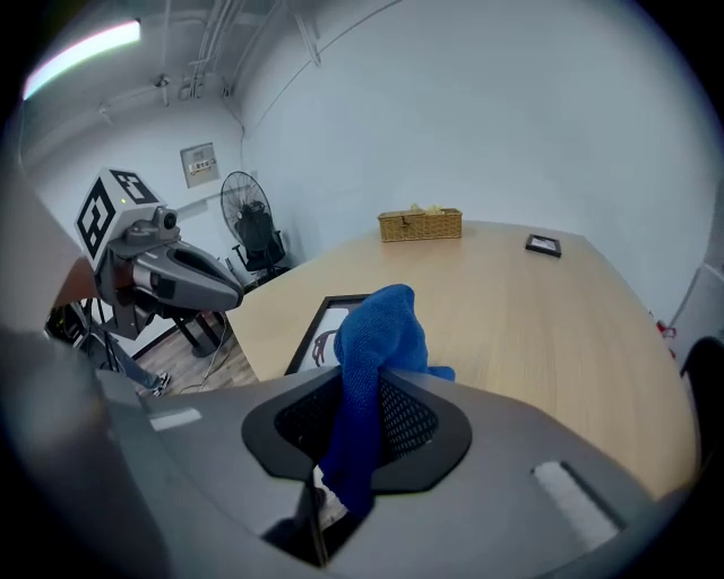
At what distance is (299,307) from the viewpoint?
382 mm

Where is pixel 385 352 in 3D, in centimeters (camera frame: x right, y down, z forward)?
(1.5, 4.4, 10.2)

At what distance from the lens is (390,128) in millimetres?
884

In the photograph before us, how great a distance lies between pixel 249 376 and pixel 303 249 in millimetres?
1705

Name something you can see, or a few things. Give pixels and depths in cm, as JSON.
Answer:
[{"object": "cloth", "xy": [379, 340], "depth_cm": 10.2}]

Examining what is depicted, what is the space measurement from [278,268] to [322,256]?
2620mm

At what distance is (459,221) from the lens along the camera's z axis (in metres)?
0.58

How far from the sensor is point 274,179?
2072 mm

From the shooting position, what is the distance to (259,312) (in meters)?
0.39

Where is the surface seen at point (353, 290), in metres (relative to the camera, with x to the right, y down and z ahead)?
(-0.019, 0.017, 0.407)

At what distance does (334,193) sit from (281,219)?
132.9 centimetres

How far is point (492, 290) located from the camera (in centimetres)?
30.5

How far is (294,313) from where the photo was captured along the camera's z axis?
0.36 m

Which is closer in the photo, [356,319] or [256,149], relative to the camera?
[356,319]

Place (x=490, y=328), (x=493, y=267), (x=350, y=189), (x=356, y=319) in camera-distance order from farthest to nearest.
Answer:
(x=350, y=189) → (x=493, y=267) → (x=490, y=328) → (x=356, y=319)

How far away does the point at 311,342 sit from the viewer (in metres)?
0.27

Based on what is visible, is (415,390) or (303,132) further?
(303,132)

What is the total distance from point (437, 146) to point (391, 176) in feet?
1.21
